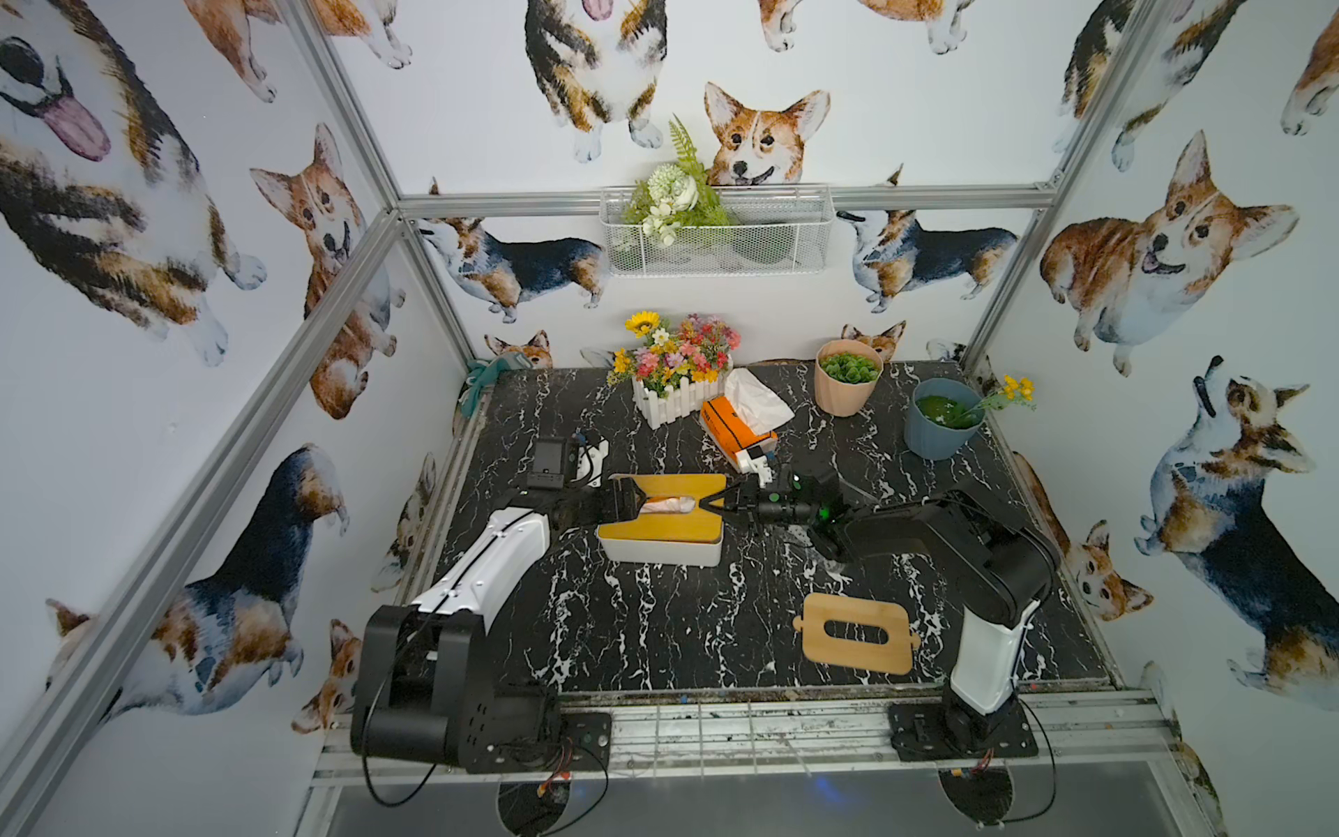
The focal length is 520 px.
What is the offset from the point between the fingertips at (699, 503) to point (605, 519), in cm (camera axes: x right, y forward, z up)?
-14.2, -7.2, -1.2
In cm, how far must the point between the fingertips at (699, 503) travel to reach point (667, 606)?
18.8
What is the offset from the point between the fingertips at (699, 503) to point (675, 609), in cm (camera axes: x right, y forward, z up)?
-4.2, 2.1, -18.4
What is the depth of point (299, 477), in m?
0.71
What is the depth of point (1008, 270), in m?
1.08
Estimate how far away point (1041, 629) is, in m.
0.85
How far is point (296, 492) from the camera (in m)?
0.70
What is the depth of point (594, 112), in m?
0.85
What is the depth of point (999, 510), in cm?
54.7
